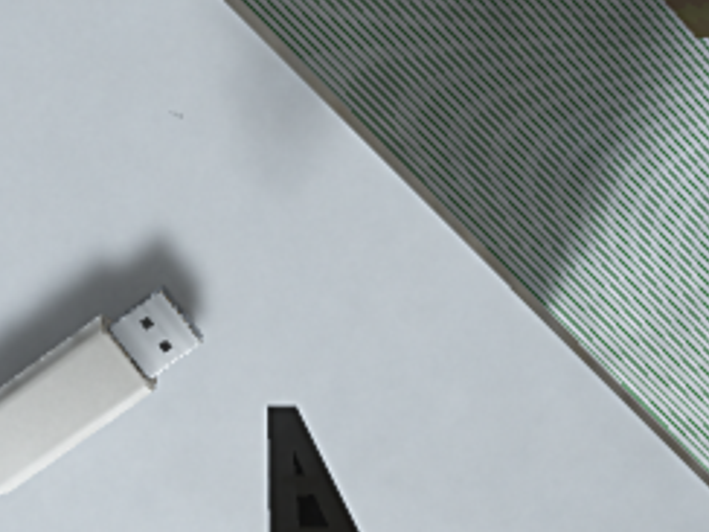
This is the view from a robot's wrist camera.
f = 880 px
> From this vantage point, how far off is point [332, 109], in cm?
Approximately 15.3 cm
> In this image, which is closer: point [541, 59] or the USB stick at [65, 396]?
The USB stick at [65, 396]
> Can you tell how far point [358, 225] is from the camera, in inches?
Approximately 6.2 in
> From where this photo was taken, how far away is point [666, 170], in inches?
Approximately 40.4 in
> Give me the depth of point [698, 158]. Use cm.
Approximately 102.7 cm
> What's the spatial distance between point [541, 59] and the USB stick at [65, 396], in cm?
Approximately 90.2 cm
